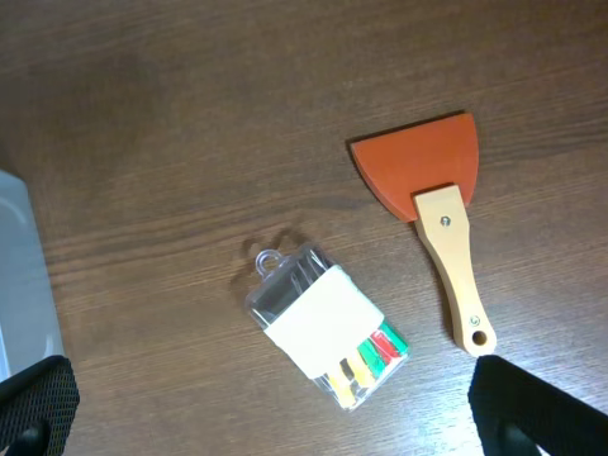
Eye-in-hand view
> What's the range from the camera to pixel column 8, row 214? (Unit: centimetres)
around 27.3 centimetres
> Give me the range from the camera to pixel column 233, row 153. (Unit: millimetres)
around 325 millimetres
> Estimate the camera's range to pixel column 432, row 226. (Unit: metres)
around 0.314 metres
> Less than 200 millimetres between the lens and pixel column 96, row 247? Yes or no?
no
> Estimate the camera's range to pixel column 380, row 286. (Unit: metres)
around 0.326 metres
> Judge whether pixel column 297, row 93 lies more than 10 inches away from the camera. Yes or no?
yes
